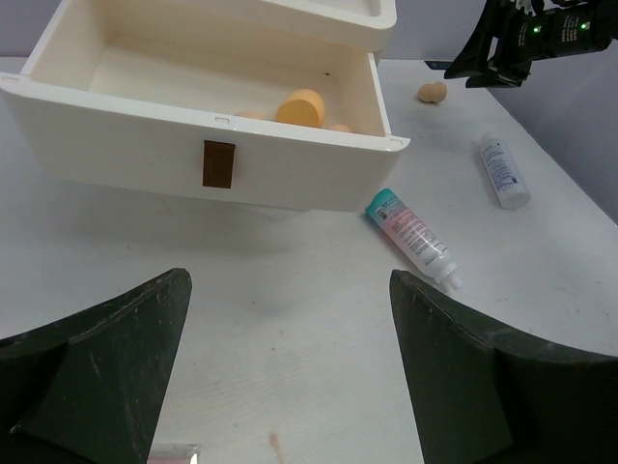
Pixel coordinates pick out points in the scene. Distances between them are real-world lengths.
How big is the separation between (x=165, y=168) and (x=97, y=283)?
0.189 meters

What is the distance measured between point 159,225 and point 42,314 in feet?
0.478

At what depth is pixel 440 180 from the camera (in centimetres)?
61.5

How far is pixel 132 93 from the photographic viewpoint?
0.324 m

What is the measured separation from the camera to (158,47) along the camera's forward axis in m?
0.359

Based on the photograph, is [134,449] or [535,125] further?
[535,125]

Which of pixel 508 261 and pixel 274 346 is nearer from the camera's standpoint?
pixel 274 346

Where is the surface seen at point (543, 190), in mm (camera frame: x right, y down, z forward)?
(430, -80, 669)

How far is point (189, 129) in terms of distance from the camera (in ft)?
0.780

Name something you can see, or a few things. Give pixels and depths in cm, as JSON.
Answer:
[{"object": "plain white tube", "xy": [504, 174], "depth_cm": 60.6}]

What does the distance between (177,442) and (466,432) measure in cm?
31.4

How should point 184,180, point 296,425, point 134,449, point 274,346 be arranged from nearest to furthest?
point 134,449 < point 184,180 < point 296,425 < point 274,346

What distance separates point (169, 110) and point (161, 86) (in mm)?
123

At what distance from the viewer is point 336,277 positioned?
1.512ft

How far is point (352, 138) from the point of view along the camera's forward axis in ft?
0.857

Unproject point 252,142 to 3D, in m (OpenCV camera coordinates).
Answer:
(-0.032, -0.061, 0.249)

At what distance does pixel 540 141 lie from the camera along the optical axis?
815 mm

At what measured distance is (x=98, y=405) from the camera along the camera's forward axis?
0.086 metres
